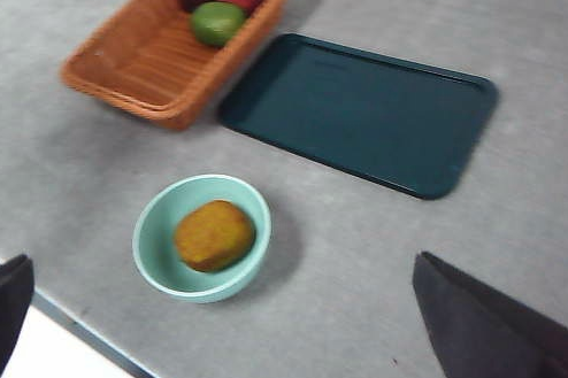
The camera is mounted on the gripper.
Measured end to end, the flat dark teal plate is approximately 26.9 cm.
Seen from the camera, the flat dark teal plate lies at a depth of 55.9 cm.
